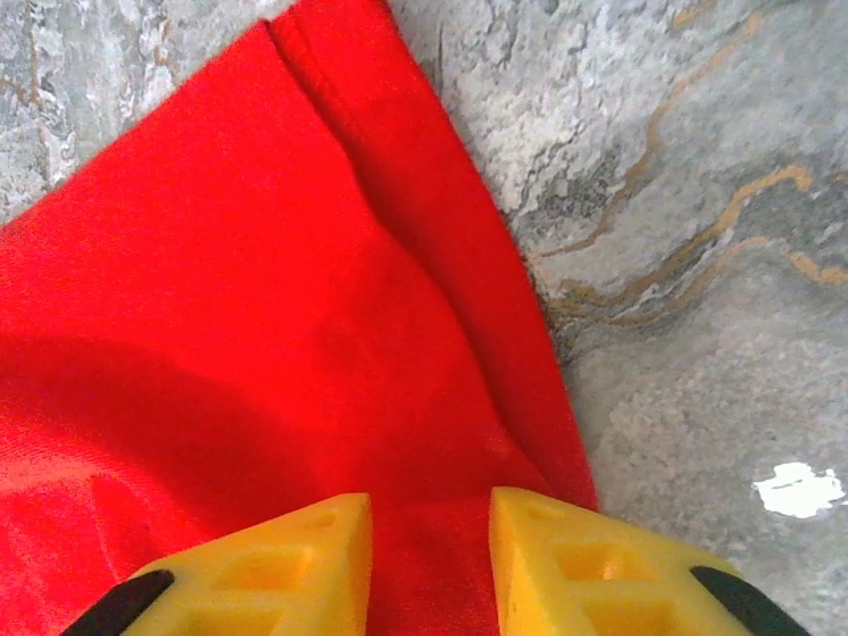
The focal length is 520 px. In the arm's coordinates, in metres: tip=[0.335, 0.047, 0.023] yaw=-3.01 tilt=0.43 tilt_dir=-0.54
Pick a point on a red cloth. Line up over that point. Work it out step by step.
Red cloth: at (269, 312)
Where the gripper would land: (439, 502)
Error right in the image: about -0.033 m
Error up in the image: about 0.036 m
Image right, in the arm's axes = (cos(yaw), sin(yaw)) = (cos(-3.01), sin(-3.01)) = (-0.991, -0.131)
Image up, in the arm's axes = (-sin(yaw), cos(yaw)) = (0.131, -0.991)
Move = error right * image right + error up * image up = -0.033 * (-0.991, -0.131) + 0.036 * (0.131, -0.991) = (0.037, -0.031) m
Goal = tip + move = (0.335, 0.047) + (0.037, -0.031) = (0.372, 0.016) m
Distance to move = sqrt(0.037^2 + (-0.031)^2) = 0.048 m
Already lined up (within 0.02 m)? 0.048 >= 0.02, so no
